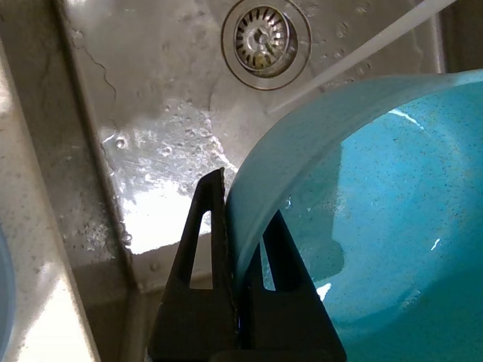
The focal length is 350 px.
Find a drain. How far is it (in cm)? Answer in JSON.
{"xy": [266, 33], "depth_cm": 43.6}
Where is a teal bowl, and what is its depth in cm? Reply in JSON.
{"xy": [393, 168], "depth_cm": 13.4}
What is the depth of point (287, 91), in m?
0.449
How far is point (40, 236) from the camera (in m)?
0.210
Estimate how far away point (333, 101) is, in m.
0.094
